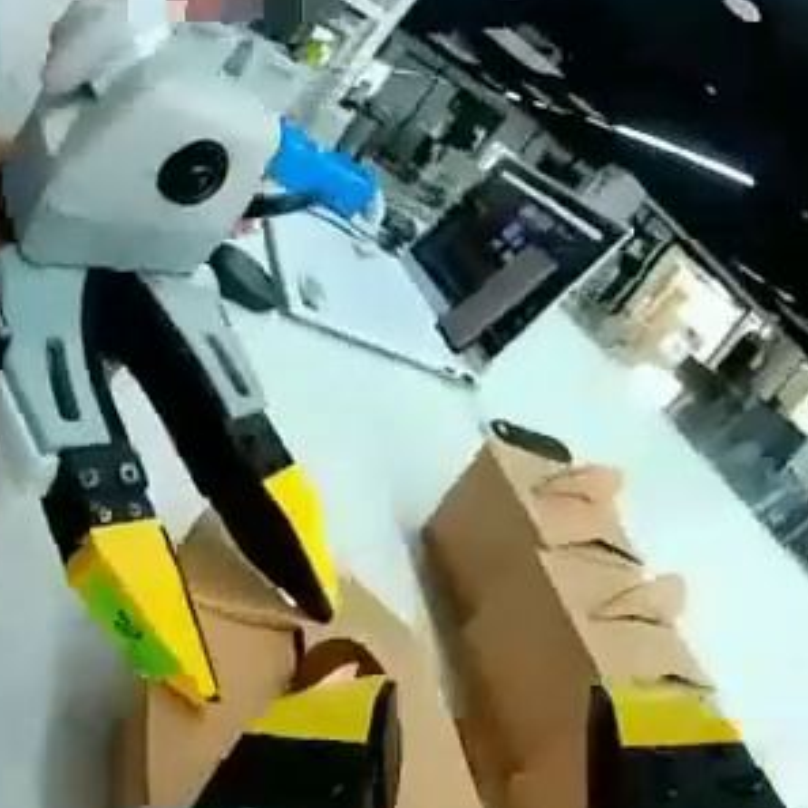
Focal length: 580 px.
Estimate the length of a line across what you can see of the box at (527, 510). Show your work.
Real size ≈ 13.1 cm
Edge pixels: (427, 546), (617, 479)
Size in pixels = sqrt((617 - 427)^2 + (546 - 479)^2) = 201 px
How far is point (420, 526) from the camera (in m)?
0.392
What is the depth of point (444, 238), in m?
0.829
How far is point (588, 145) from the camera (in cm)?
489.4
